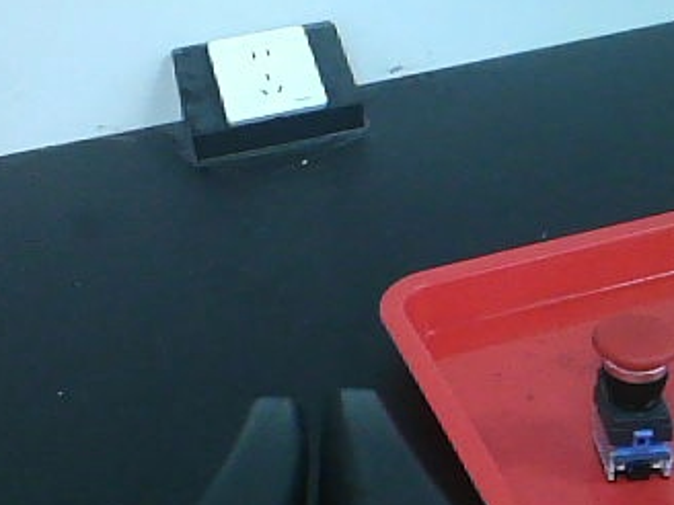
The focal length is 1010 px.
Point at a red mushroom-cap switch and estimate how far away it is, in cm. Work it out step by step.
Pixel: (635, 341)
Edge pixels: (611, 319), (662, 370)
Size in the image = sqrt((662 - 611)^2 + (370 - 319)^2) = 72 px
Real size ≈ 3.3 cm
Distance from the camera = focal length * real size / size in the image = 1010 * 3.3 / 72 = 46.3 cm
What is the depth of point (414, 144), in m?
0.824
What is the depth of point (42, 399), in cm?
59.2
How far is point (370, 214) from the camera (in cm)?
73.6
